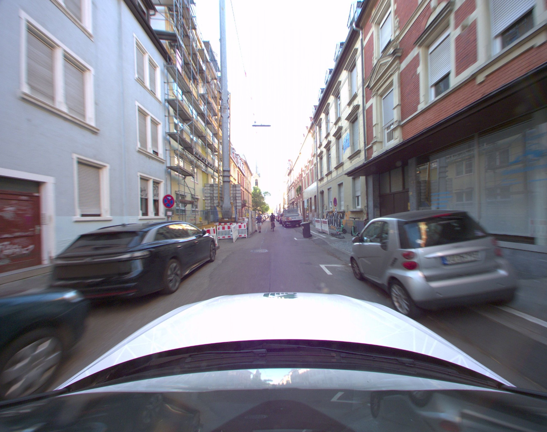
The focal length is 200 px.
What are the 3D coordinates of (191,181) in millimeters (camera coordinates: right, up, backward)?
(-7106, 2721, -16975)

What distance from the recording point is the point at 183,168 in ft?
43.1

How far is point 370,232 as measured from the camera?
13.7 ft

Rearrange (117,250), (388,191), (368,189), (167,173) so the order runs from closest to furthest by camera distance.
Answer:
(117,250), (388,191), (368,189), (167,173)

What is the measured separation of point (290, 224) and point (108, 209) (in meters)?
19.3

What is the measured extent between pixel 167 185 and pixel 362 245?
39.9 feet

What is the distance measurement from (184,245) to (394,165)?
29.2ft

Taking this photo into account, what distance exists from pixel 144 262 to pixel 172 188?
11193mm

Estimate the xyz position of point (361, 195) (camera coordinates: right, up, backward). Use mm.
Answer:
(5040, 1136, -12302)

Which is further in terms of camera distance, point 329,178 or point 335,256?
point 329,178

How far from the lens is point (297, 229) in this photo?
2121cm

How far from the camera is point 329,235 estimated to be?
1369 cm

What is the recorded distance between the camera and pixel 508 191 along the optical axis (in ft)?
16.7

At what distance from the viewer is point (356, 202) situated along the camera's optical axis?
13.5 metres

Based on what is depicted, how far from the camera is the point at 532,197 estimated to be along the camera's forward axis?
4338mm

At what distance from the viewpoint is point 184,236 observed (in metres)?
5.39

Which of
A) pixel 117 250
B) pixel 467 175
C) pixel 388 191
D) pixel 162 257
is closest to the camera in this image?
pixel 117 250

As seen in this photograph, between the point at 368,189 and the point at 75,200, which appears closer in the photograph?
the point at 75,200

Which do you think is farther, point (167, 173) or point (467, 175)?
point (167, 173)

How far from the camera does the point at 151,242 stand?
400 cm

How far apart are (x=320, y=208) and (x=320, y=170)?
403 centimetres

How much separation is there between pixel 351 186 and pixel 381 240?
1082cm

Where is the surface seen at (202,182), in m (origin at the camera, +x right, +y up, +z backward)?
(-7.25, 3.08, -19.85)
